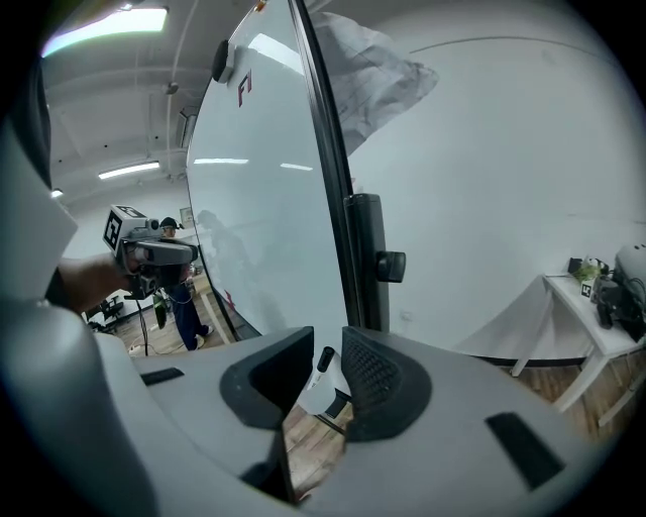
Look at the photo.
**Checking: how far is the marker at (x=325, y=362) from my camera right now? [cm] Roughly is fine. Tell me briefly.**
In this image, the depth of the marker at (x=325, y=362) is roughly 19 cm.

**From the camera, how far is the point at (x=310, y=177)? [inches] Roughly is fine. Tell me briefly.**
The point at (x=310, y=177) lies at roughly 6 in from the camera.

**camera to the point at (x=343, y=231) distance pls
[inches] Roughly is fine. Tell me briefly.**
The estimated depth of the point at (x=343, y=231) from the camera is 5 in.

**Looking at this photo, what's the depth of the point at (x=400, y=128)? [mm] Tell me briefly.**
The distance from the camera to the point at (x=400, y=128) is 105 mm.

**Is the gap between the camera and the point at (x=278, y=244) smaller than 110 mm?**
no

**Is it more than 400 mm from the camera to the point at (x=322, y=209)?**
no

